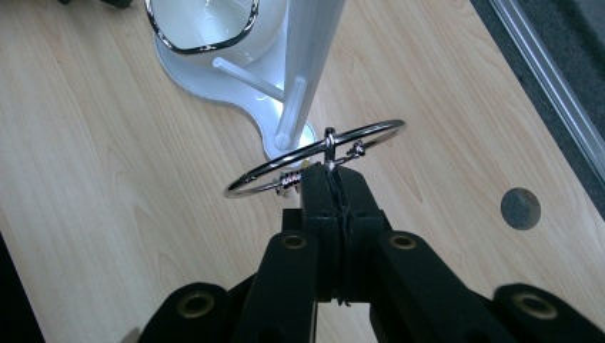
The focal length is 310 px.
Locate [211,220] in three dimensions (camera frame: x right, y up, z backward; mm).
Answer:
(-95, -52, -327)

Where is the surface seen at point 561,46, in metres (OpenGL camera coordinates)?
(0.915, 0.439, -1.086)

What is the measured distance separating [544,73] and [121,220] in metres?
1.310

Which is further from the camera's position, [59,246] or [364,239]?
[59,246]

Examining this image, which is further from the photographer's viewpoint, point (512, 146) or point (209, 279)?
point (512, 146)

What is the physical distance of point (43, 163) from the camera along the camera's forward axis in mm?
319

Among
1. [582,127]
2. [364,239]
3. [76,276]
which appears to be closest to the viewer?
[364,239]

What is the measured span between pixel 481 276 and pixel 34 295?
1.526ft

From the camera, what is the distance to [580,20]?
3.641ft

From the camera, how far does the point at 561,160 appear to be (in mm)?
377

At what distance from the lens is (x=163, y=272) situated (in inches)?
12.42

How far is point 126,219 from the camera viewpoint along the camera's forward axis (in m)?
0.319

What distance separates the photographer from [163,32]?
0.283m

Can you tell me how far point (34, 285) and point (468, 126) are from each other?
49.5 centimetres

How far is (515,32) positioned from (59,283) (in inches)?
54.02

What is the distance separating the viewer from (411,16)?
0.383 m

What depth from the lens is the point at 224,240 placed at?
1.069 ft
